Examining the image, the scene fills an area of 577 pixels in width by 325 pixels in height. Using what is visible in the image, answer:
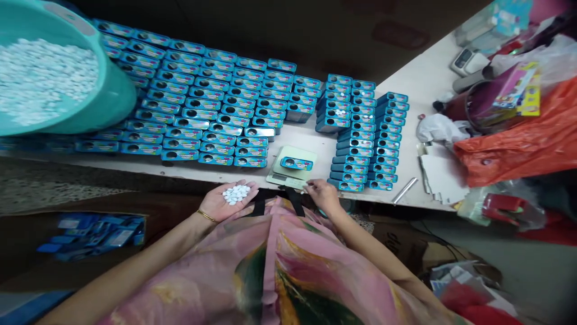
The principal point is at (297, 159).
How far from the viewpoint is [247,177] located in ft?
1.561

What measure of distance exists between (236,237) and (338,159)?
1.443 feet

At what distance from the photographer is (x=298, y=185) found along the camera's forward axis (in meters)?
0.493

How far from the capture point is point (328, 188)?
349 mm

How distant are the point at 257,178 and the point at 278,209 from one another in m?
0.211

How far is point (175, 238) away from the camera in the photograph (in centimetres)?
23.7

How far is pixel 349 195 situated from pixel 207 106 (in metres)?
0.592

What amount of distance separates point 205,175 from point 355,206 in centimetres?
116.1

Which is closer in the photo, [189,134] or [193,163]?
[189,134]

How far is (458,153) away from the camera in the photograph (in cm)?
56.0

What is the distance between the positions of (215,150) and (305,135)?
0.297 m

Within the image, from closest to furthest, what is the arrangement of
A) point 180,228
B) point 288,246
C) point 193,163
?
point 288,246
point 180,228
point 193,163

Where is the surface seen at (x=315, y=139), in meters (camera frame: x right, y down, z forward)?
(0.066, -0.100, 0.528)

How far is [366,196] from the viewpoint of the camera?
55.1cm

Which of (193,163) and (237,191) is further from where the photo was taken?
(193,163)

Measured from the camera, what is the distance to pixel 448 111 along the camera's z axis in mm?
615

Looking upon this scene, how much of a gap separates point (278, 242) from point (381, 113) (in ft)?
1.790

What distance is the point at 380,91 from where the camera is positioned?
96.8 centimetres

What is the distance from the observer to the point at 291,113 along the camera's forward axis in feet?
1.529

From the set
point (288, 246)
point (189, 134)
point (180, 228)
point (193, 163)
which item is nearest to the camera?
point (288, 246)

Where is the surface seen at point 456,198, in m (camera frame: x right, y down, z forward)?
(0.694, 0.227, 0.623)

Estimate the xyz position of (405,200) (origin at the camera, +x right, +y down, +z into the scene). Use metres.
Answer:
(0.455, 0.235, 0.601)

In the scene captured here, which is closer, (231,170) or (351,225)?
(351,225)
